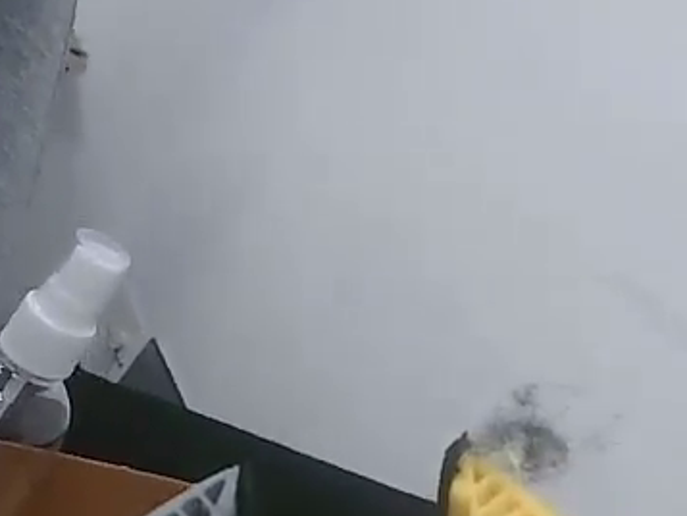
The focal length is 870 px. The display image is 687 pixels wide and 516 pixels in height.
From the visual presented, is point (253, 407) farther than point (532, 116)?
Yes

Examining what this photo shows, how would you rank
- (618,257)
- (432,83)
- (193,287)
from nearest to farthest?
1. (618,257)
2. (432,83)
3. (193,287)

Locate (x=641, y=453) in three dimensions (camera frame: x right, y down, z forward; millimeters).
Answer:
(270, 176, 779)

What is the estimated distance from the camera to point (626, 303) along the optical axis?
82.6 cm

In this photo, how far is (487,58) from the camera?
3.292 ft

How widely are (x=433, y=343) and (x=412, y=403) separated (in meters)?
0.072

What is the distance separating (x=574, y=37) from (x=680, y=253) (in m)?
0.265

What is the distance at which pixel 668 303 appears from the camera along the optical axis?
795 mm

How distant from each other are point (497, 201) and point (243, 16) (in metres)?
0.634

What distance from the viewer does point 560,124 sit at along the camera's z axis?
3.009ft

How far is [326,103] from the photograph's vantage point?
120.2cm

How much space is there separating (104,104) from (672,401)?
108.6 centimetres

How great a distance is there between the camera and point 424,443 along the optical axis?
960 mm

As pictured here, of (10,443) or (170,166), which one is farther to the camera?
(170,166)

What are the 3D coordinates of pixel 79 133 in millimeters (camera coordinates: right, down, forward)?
(-461, -215, 1552)

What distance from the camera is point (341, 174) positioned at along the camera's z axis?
115.7 centimetres

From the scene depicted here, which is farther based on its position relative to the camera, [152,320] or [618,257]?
[152,320]

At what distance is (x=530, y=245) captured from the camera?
36.07 inches

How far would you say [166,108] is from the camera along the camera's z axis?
1.456 m

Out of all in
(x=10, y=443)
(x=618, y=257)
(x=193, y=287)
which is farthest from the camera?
(x=193, y=287)

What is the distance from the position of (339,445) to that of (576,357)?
33.6 centimetres

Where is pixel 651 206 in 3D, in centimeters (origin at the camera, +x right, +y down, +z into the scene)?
(28.9, -4.7, 82.7)

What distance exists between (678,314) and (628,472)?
0.150 metres
